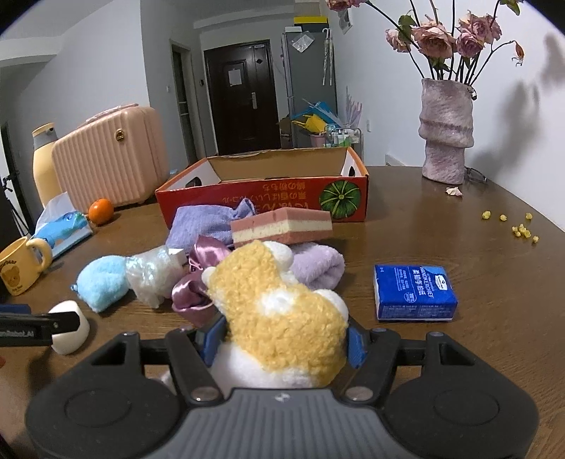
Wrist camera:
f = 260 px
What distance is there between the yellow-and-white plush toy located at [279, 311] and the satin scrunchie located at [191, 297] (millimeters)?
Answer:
112 mm
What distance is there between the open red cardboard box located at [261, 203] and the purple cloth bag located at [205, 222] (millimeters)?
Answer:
88 mm
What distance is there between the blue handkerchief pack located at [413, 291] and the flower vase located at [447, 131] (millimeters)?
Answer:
438 mm
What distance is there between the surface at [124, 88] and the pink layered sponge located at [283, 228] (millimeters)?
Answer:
3025 mm
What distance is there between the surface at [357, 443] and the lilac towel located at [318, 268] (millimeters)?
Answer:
193 mm
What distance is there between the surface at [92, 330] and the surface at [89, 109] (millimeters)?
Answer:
3227 mm
